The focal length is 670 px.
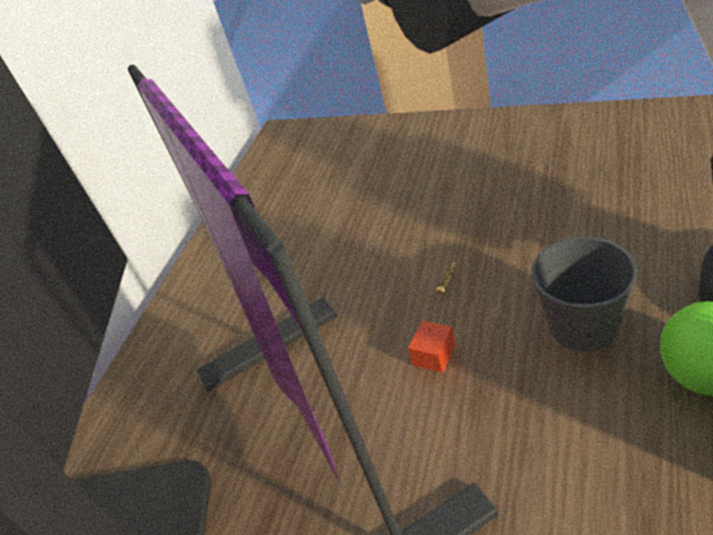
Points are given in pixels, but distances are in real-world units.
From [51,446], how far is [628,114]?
2.541ft

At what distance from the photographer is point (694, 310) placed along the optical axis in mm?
558

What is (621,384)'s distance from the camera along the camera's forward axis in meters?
0.60

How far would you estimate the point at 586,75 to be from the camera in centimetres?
251.5

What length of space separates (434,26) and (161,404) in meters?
0.48

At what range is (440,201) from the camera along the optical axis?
0.84 m

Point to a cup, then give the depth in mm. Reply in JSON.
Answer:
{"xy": [584, 282], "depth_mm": 658}

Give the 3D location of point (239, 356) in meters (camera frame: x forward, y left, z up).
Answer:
(0.713, 0.126, -0.095)

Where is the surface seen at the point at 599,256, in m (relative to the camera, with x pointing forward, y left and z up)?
(0.634, -0.227, 0.010)

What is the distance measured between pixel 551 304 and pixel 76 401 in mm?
423

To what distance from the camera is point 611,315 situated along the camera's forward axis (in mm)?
589

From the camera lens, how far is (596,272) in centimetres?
64.6

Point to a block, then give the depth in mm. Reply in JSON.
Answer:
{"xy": [432, 346], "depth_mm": 643}

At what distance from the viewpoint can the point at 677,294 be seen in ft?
2.16

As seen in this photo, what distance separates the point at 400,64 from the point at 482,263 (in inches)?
51.66

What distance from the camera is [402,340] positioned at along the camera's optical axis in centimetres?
69.4
